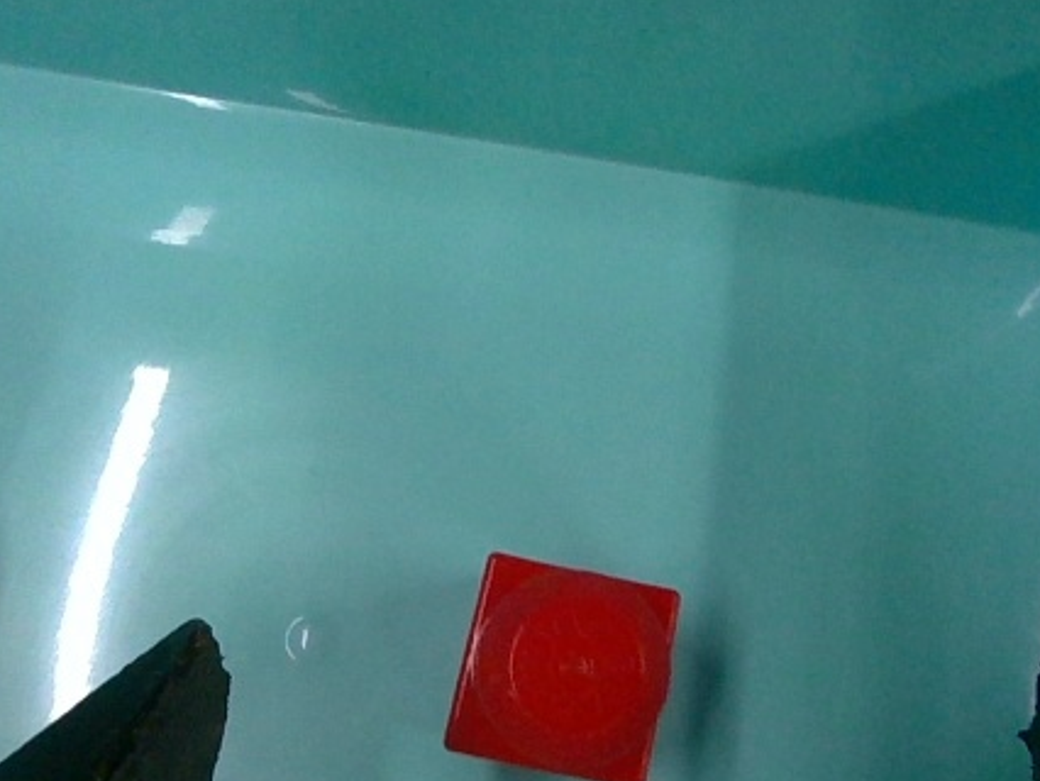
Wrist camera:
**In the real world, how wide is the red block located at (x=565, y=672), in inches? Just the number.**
1.1

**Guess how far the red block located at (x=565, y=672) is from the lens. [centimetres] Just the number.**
14.0

